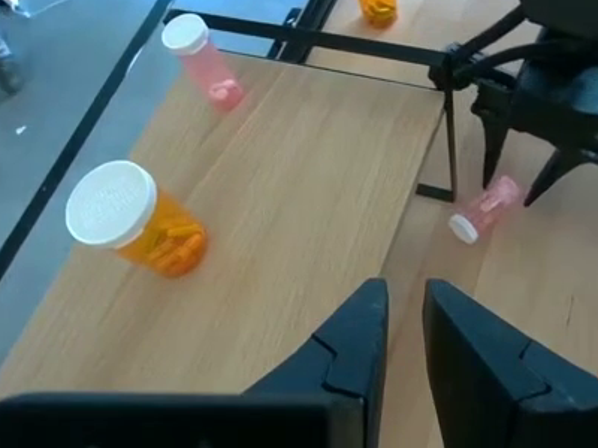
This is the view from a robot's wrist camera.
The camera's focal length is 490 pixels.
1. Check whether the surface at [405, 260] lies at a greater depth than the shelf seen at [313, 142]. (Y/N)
Y.
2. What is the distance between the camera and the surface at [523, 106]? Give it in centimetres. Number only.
29
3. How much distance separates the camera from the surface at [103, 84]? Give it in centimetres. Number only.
194
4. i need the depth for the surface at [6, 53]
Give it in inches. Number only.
84
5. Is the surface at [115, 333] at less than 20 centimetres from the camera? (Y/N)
N.
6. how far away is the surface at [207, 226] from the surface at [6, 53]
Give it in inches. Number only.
88
